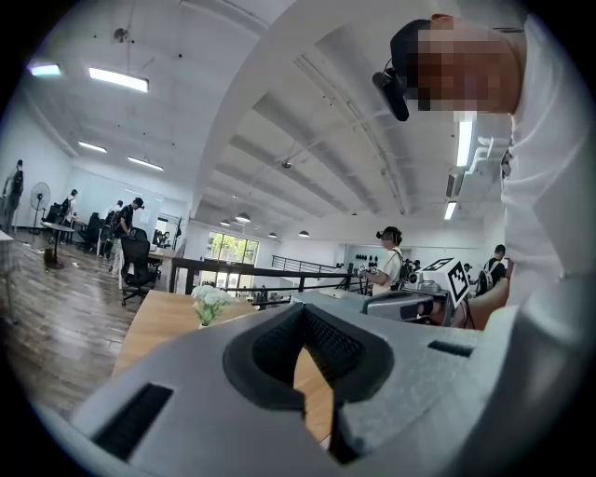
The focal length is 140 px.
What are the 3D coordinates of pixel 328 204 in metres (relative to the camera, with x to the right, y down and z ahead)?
(1.221, -1.331, 5.950)

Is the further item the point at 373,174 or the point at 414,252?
the point at 414,252

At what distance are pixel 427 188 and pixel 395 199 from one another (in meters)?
1.019

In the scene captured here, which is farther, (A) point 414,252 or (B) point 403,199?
(A) point 414,252

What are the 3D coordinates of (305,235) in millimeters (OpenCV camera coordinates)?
(267, 6, 6432)

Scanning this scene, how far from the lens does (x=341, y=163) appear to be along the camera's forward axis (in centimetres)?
330.1

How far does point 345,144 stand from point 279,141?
1501 mm

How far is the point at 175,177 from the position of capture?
4.019 meters

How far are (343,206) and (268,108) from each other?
4838mm

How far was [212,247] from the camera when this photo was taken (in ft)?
20.338

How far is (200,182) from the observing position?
2073 mm

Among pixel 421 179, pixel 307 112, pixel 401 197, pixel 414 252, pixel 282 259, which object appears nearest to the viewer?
pixel 307 112

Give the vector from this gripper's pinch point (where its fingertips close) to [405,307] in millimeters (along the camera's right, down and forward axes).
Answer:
(139, 49, 46)

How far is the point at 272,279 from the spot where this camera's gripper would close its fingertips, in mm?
8097

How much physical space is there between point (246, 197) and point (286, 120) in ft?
13.388

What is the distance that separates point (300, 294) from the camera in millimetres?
1741

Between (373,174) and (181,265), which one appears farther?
(373,174)

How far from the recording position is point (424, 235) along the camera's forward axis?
404.0cm

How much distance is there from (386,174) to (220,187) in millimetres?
5723

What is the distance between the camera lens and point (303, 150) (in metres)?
2.430

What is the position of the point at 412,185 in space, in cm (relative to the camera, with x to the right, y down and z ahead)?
(307.8, -135.7, 315.0)

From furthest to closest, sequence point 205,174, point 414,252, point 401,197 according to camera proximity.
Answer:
point 414,252 → point 401,197 → point 205,174

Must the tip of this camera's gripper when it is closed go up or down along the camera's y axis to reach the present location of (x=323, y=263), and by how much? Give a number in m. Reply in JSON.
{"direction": "down", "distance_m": 1.210}

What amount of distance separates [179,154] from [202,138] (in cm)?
146.5

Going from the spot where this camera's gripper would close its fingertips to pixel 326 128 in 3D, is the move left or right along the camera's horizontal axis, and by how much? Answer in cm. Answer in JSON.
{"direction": "right", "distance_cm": 50.4}

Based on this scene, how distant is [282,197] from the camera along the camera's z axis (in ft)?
18.174

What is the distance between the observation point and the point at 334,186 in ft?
15.261
